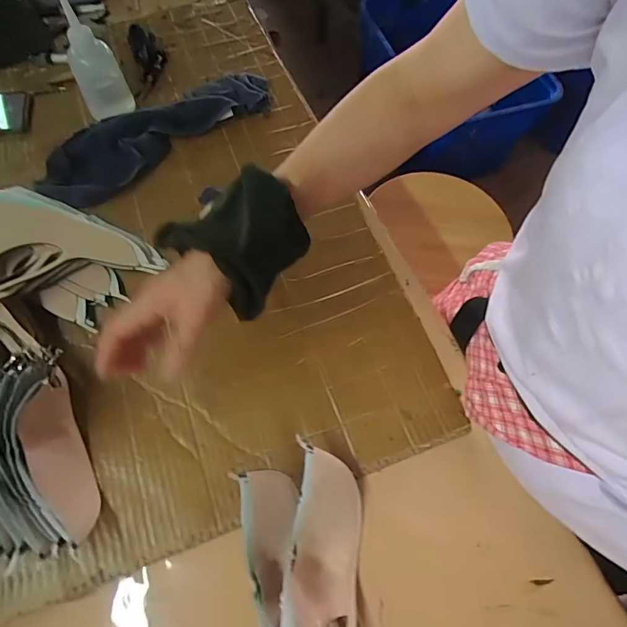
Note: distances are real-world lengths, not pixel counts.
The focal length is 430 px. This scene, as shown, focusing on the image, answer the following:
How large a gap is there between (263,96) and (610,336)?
0.586m

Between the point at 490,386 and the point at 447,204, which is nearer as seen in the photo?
the point at 490,386

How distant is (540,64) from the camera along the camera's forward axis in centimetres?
27.4

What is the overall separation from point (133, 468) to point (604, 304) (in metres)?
0.430

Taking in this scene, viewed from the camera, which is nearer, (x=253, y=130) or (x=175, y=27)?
(x=253, y=130)

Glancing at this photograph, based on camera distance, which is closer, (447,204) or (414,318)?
(414,318)

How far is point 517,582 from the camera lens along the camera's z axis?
0.407 metres

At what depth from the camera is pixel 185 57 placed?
69.8 cm

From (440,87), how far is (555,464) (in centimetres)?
30.5

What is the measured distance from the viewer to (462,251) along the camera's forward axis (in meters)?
0.790

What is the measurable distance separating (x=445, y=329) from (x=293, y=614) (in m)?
0.331

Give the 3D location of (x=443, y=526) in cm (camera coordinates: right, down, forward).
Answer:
(12.8, 20.9, 42.4)

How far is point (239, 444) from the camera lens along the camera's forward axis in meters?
0.455

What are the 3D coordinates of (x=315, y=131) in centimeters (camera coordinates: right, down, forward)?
(0.2, -15.7, 37.3)

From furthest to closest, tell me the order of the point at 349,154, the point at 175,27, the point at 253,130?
the point at 175,27 > the point at 253,130 > the point at 349,154

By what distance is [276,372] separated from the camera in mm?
489

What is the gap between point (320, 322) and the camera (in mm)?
516

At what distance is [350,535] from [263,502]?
9.8cm

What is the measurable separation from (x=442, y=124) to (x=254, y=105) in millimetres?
372

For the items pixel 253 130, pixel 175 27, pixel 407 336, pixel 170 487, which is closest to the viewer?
pixel 170 487

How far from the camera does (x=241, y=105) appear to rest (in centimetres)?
64.0

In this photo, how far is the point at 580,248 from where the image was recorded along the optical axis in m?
0.226

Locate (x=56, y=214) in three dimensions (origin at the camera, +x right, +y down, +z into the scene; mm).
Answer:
(-317, -123, 532)
